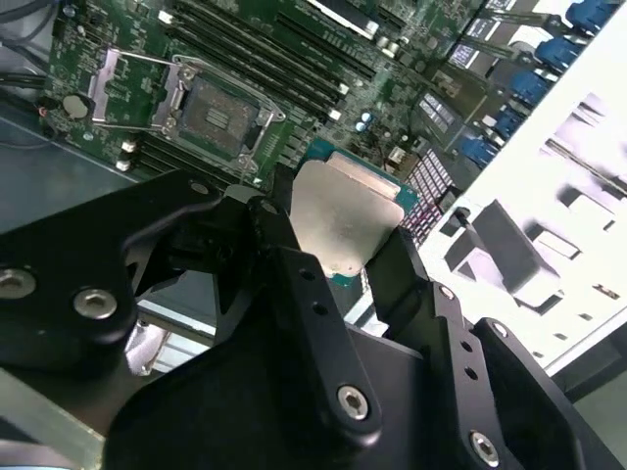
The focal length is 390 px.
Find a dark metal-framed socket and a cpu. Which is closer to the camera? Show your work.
Dark metal-framed socket: at (217, 110), depth ~ 33.8 cm
Cpu: at (345, 211), depth ~ 14.2 cm
Depths: 14.2 < 33.8
Closer: cpu
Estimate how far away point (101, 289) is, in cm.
6.3
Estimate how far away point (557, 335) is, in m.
0.497
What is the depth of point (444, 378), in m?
0.081
